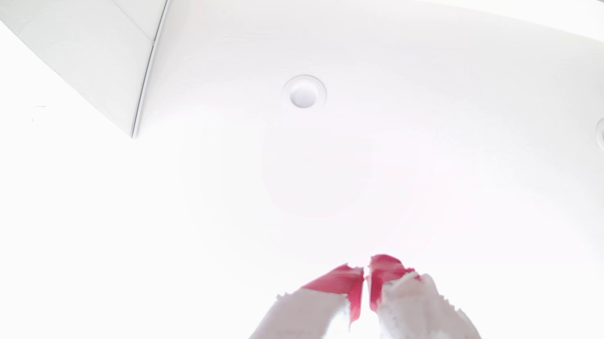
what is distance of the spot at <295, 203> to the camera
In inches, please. 30.3 inches
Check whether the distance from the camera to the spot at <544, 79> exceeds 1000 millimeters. Nope
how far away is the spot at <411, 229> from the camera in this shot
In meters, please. 0.753 meters
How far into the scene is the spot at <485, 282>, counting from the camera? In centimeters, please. 72.5 centimeters
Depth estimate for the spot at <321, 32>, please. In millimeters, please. 851 millimeters
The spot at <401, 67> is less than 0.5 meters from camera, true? Nope
